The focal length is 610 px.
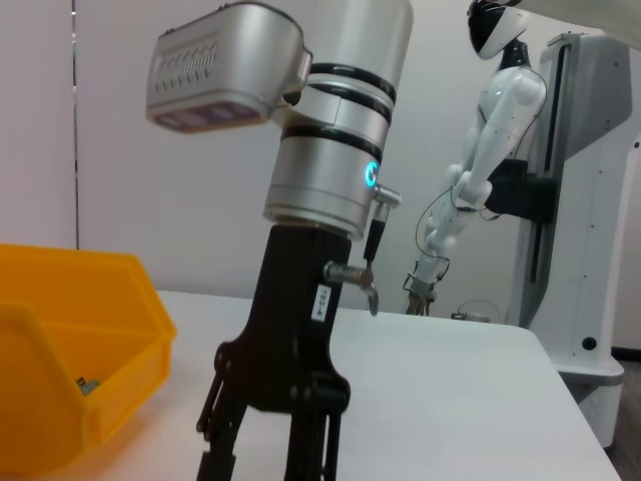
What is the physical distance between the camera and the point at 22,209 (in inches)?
28.48

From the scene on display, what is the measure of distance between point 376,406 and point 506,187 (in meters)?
1.534

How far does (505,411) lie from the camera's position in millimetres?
517

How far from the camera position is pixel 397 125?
2.592 m

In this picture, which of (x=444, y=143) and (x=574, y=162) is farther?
(x=444, y=143)

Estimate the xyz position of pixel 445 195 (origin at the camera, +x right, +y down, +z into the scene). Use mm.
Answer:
(420, -151, 1947)

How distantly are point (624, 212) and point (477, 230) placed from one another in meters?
0.719

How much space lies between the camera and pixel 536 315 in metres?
1.947

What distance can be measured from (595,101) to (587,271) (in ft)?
1.686

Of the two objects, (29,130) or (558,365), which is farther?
(558,365)

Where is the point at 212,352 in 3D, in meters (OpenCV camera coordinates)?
(-0.100, 0.109, 0.610)

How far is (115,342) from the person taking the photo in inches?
19.05

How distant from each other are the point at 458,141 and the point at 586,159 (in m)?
0.756

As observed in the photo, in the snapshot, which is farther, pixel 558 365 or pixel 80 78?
pixel 558 365

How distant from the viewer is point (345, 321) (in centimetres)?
72.5

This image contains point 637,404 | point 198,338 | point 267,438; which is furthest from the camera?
point 637,404

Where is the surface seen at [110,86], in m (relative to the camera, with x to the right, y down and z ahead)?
(-0.265, -0.205, 0.805)

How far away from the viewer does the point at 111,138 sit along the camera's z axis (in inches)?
32.22

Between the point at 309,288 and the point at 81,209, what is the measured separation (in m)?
0.629

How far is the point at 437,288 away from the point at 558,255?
76.4cm

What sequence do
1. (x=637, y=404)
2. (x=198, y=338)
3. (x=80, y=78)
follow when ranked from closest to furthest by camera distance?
(x=198, y=338)
(x=80, y=78)
(x=637, y=404)

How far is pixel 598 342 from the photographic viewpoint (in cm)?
194.6

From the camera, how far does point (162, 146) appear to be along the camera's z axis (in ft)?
2.668
